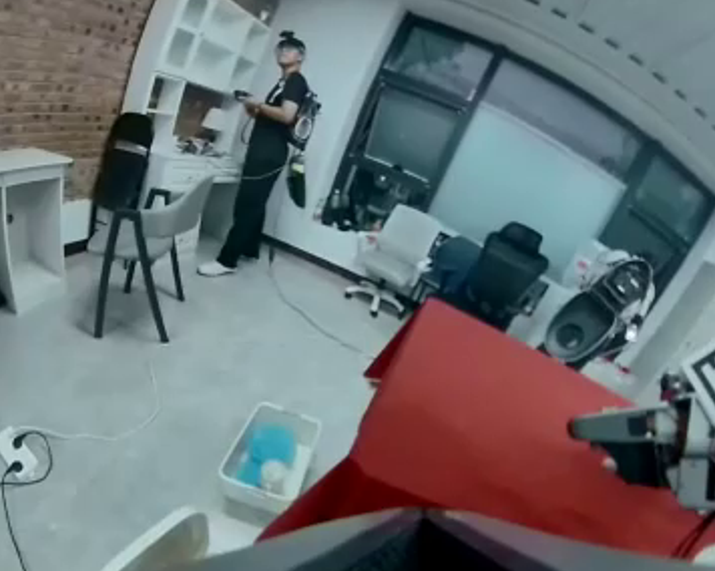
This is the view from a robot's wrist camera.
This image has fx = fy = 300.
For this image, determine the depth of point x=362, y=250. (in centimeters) 254.1 cm.
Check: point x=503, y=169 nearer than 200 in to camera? Yes.
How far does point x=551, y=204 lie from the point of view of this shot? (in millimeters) 2624 mm.
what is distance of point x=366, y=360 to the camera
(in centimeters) 185.5 cm.
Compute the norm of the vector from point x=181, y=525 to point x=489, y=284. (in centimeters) 223.9 cm.
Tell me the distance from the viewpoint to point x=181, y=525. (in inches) 11.0 in.
